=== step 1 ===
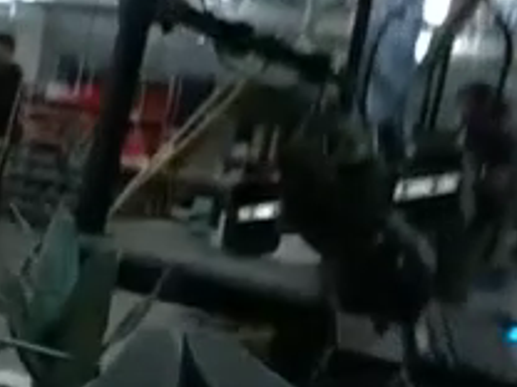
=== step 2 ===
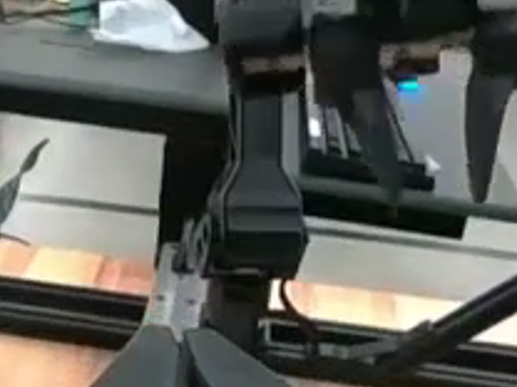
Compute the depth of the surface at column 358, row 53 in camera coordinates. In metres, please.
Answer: 0.406 m
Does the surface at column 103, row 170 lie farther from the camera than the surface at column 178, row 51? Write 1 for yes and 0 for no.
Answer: 1
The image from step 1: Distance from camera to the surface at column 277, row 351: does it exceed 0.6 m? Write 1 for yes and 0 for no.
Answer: 1
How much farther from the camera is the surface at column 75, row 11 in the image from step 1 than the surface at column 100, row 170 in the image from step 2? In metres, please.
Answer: 1.551 m
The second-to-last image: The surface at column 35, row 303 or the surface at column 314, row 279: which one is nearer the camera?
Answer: the surface at column 35, row 303
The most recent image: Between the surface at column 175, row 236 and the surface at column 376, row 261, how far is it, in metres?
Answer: 1.731 m
